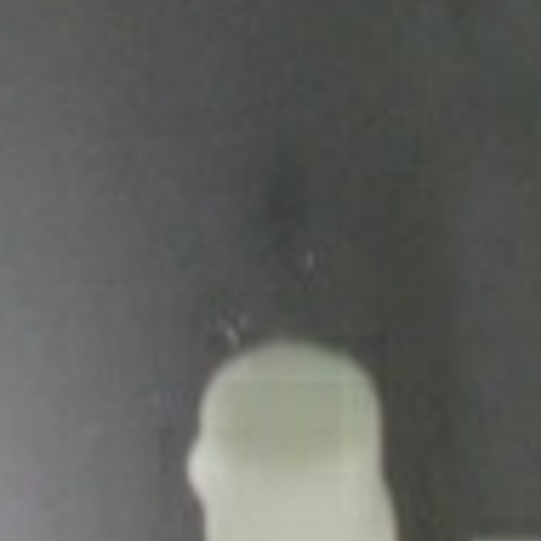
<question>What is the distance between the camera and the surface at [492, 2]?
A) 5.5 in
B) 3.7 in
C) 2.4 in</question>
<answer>A</answer>
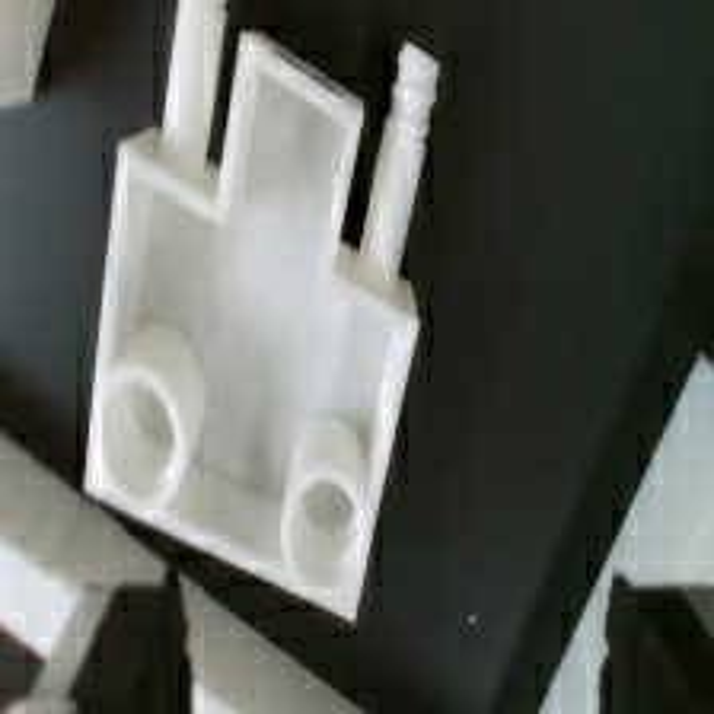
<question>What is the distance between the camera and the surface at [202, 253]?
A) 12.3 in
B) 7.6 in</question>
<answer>B</answer>
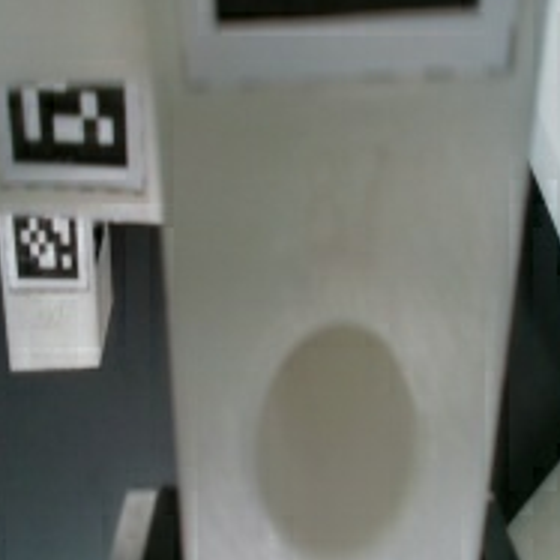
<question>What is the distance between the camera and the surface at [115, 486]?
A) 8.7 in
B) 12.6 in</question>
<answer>A</answer>
